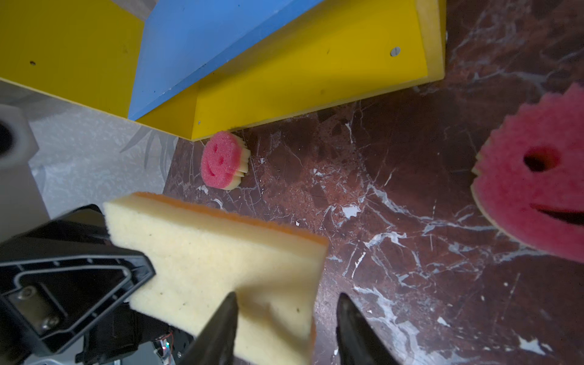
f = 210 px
Input: Towing the round pink smiley-face sponge at pixel <226, 154> and the pink smiley sponge at pixel <528, 184> away from the lens together, is the round pink smiley-face sponge at pixel <226, 154> the trailing one?
A. yes B. no
Output: B
Input: Would it be a mistake to describe the pink smiley sponge at pixel <528, 184> as being to the left of the round pink smiley-face sponge at pixel <226, 154> in this photo?
A. yes B. no
Output: A
Input: To bring the pink smiley sponge at pixel <528, 184> to the middle of the view, should the viewport pan left or right?
A. right B. left
Output: A
Input: Would the round pink smiley-face sponge at pixel <226, 154> need a longer hook than the yellow sponge at pixel <213, 252> to pull it in to the camera?
A. yes B. no
Output: A
Input: Treating the picture as a map oriented with south at the top, which is further south: the yellow sponge at pixel <213, 252> or the round pink smiley-face sponge at pixel <226, 154>?
A. the yellow sponge B. the round pink smiley-face sponge
Output: B
